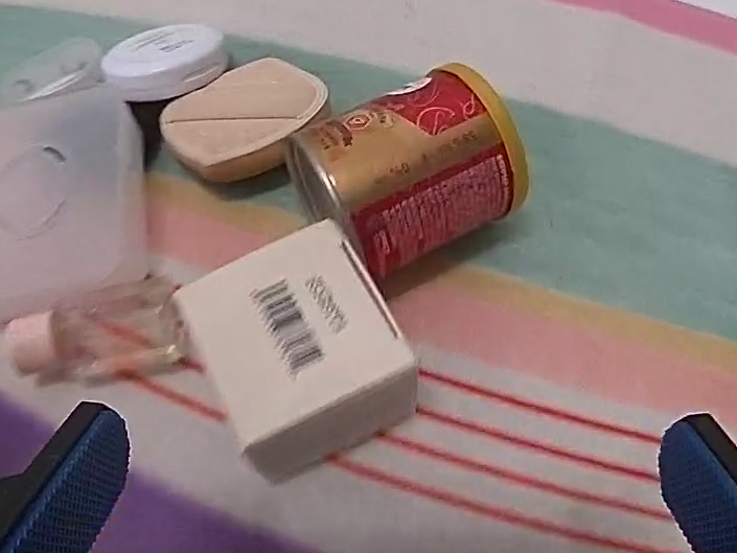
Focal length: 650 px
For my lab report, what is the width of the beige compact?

approximately 62 millimetres

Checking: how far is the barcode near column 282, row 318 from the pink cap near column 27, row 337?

approximately 93 millimetres

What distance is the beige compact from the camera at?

approximately 234 millimetres

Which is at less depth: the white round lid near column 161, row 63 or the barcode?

the barcode

